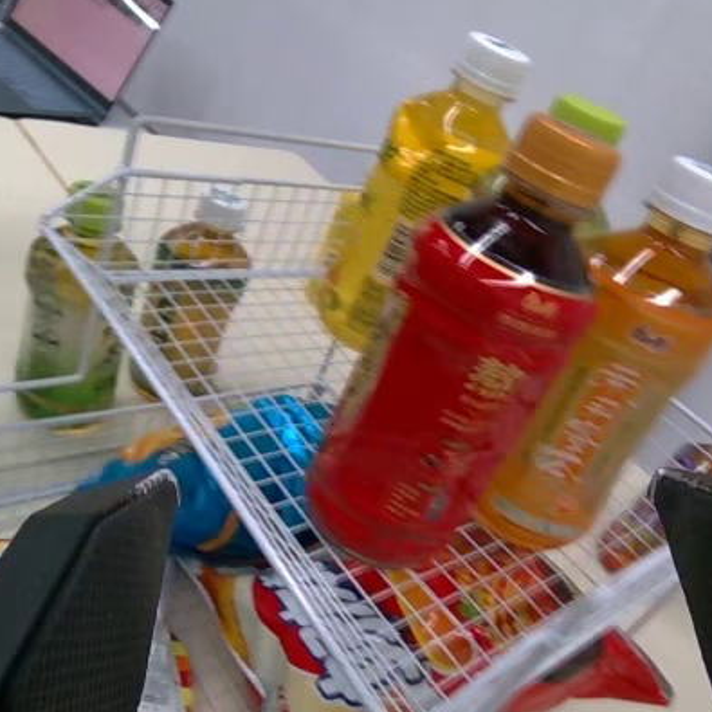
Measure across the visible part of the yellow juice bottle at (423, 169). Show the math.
Actual span ≈ 15.9 cm
Opposite edges: (319, 311), (512, 49)
Apparent span = √((512 − 319)² + (311 − 49)²) = 325 px
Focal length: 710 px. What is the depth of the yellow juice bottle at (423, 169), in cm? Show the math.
Depth = focal length × actual span ÷ apparent span = 710 × 15.9 ÷ 325 = 34.7 cm
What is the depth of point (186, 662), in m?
0.352
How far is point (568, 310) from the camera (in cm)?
20.7
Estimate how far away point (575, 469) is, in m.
0.288
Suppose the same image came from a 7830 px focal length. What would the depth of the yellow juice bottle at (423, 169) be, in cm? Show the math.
Depth = focal length × actual span ÷ apparent span = 7830 × 15.9 ÷ 325 = 383.1 cm
